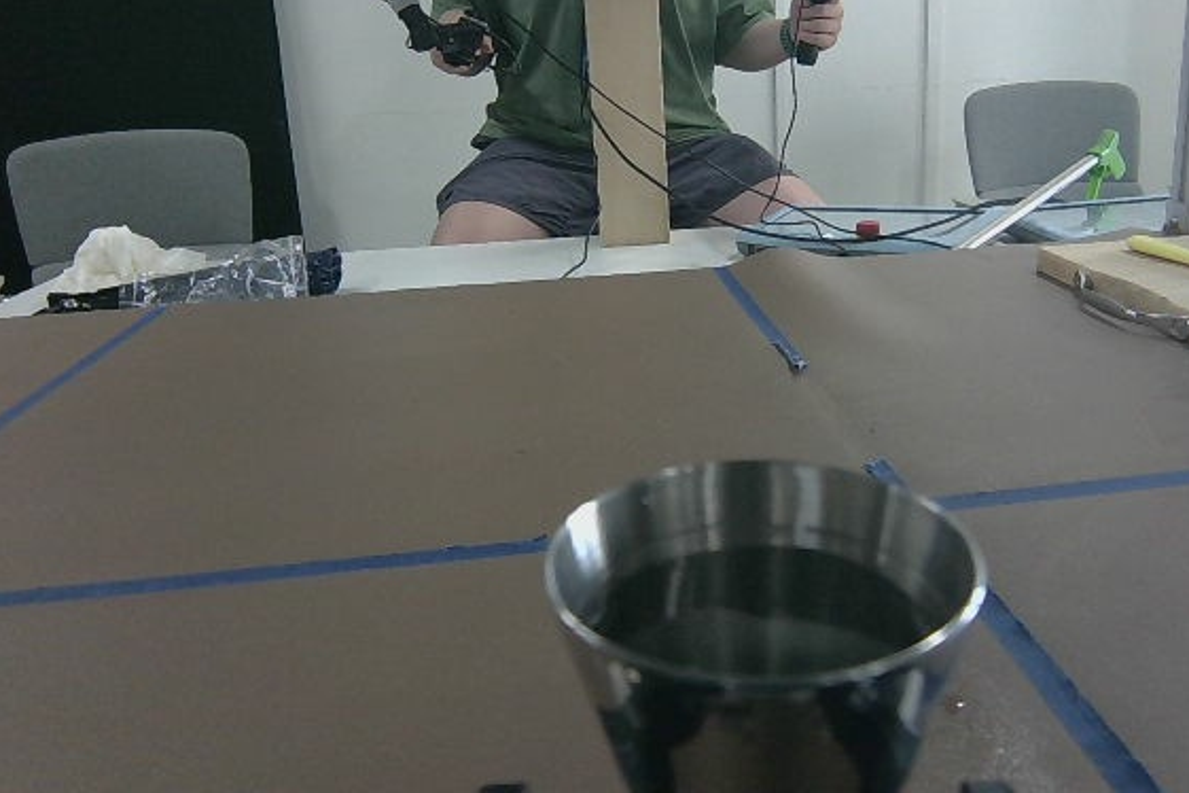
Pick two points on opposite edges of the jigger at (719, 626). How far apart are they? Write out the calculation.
Actual size ≈ 6.8 cm
Endpoints: (562, 626), (967, 626)
Size in the image = 967 − 562 = 405 px
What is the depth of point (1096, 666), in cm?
26.9
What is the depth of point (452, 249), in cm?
137.7
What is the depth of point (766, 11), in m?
1.714
